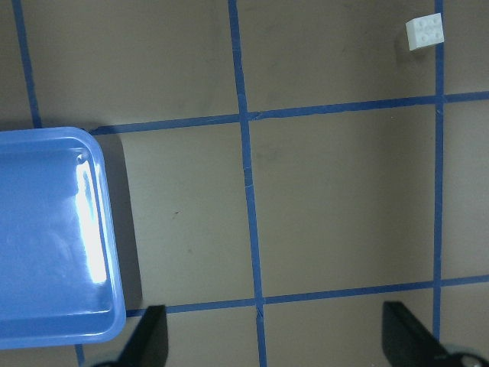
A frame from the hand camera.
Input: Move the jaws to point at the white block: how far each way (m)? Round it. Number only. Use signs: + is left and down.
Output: (-0.19, -0.20)
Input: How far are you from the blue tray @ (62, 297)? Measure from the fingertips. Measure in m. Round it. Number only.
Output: 0.40
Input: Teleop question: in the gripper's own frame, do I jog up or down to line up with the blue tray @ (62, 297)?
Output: down
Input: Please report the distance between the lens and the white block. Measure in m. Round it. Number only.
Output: 0.40
